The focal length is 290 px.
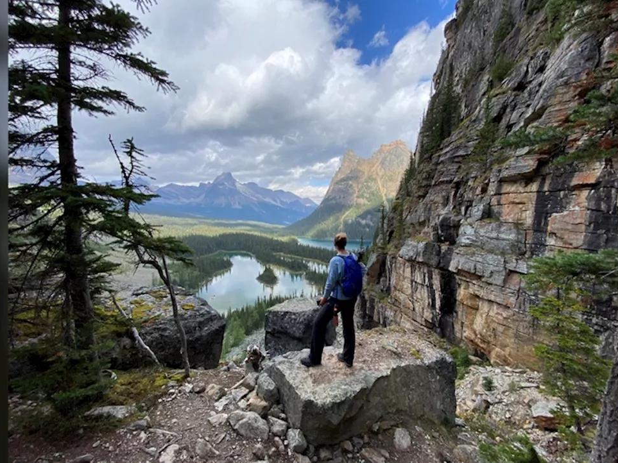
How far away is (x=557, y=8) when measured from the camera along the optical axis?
12.3 feet

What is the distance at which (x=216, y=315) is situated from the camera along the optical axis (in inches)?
331

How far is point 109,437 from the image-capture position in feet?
11.9

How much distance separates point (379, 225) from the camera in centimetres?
4297

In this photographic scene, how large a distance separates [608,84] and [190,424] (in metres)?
15.6

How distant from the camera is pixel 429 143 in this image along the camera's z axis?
3267 centimetres

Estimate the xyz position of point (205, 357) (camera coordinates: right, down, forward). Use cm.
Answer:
(-285, 348, 809)

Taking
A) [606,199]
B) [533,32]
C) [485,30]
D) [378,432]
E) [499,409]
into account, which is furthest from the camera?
[485,30]

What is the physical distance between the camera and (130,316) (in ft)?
22.5

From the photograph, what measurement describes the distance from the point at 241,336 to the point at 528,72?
41259mm

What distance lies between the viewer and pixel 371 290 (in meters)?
29.1

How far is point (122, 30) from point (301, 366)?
556cm

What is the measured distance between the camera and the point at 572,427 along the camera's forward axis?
5.28 metres

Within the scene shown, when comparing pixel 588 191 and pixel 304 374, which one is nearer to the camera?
pixel 304 374

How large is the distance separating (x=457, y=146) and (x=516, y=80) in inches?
218

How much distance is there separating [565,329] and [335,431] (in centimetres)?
548

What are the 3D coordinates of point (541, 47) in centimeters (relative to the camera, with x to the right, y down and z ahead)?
(1480, -1168, 1811)

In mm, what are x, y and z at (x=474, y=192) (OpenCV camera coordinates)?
(10345, -2453, 17840)

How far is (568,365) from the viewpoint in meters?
5.25

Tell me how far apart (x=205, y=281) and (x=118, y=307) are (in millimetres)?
78970

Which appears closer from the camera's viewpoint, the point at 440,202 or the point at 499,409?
the point at 499,409

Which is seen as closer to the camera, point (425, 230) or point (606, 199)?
point (606, 199)

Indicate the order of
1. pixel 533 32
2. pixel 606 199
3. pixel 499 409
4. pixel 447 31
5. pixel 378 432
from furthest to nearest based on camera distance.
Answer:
pixel 447 31 > pixel 533 32 > pixel 606 199 > pixel 499 409 > pixel 378 432
